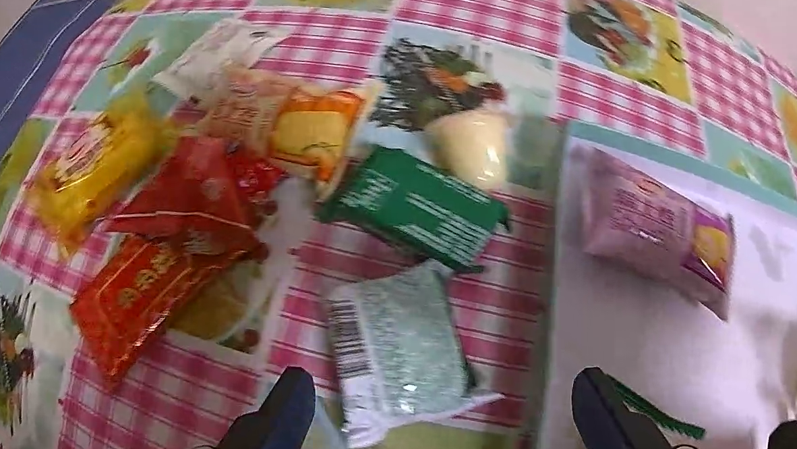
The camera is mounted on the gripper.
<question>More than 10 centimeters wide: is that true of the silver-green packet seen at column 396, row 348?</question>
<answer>No.</answer>
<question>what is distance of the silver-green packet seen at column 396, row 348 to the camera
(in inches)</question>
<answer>Maybe 6.3 inches.</answer>
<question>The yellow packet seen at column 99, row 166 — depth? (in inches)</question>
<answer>6.3 inches from the camera.</answer>
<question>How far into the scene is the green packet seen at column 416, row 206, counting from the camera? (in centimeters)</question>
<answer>Approximately 18.4 centimeters.</answer>
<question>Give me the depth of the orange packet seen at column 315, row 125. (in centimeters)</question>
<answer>18.2 centimeters or so.</answer>
